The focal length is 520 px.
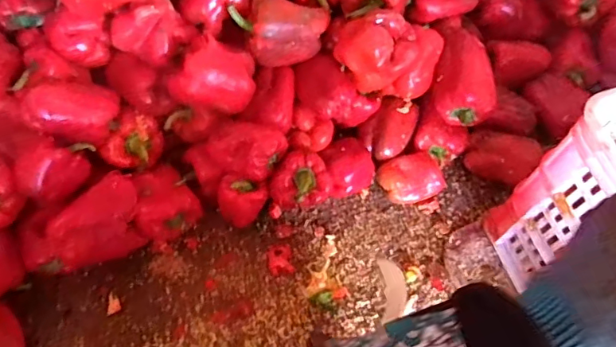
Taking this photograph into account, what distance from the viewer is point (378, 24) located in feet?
2.309

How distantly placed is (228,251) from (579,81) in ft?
2.108

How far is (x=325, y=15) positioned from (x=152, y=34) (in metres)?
0.244

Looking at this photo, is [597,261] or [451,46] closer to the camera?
[597,261]

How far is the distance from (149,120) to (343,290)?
1.228 ft

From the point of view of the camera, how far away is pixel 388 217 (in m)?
0.808

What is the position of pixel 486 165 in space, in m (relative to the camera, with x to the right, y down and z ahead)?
(0.282, -0.013, 0.821)

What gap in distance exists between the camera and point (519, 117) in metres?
0.800

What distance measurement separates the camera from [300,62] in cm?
76.9

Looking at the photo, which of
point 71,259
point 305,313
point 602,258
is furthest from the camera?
point 305,313

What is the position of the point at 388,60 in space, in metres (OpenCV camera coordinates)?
(0.110, -0.155, 0.710)

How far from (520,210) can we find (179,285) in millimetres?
484

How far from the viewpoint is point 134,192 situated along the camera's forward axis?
0.712 meters

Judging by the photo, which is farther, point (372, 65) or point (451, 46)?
point (451, 46)

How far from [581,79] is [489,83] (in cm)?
21.8

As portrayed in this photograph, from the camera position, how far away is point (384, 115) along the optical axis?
2.659 feet

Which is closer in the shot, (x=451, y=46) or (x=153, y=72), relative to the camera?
(x=153, y=72)

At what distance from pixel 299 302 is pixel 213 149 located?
0.249 meters

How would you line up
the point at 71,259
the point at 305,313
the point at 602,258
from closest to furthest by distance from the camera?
the point at 602,258, the point at 71,259, the point at 305,313

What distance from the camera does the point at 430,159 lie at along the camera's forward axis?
795 millimetres

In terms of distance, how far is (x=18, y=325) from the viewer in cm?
68.1

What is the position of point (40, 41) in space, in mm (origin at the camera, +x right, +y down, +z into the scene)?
(-379, -186, 735)

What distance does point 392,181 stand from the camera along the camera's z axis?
80.0 cm
